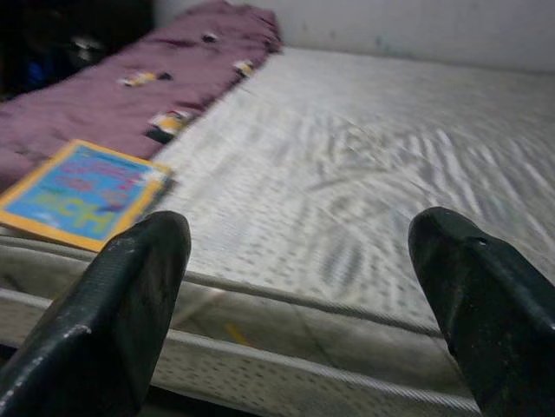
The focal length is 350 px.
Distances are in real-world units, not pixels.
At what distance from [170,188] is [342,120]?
0.452 metres

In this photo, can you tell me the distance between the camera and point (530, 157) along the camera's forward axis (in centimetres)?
71.6

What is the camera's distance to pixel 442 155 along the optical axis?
2.291 ft

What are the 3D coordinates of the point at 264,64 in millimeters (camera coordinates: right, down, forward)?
(-51, -502, 1221)

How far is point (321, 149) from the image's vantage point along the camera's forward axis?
698 millimetres

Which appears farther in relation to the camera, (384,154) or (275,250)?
(384,154)

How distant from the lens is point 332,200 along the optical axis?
1.812ft

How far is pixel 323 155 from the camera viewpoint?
680 millimetres

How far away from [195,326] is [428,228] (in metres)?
0.366

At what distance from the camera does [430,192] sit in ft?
1.919

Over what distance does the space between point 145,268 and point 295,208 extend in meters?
0.462

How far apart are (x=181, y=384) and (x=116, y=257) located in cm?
48.4

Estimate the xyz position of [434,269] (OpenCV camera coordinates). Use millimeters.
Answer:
(39, 15, 87)

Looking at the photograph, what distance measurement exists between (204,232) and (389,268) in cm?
24.6

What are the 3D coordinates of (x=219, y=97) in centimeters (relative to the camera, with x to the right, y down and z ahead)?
(-15.3, -29.1, 91.7)

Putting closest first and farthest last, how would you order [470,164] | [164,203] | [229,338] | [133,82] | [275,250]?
[229,338] < [275,250] < [164,203] < [470,164] < [133,82]

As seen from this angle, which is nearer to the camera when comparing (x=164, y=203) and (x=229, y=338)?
(x=229, y=338)

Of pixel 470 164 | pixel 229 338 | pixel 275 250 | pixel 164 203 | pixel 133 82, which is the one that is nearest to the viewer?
pixel 229 338

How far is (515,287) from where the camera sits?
0.201 ft

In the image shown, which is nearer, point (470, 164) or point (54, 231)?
point (54, 231)

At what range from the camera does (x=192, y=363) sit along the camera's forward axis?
1.439 ft

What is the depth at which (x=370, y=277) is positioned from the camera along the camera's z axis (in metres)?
0.421

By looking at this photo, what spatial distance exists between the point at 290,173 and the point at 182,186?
18.3 centimetres
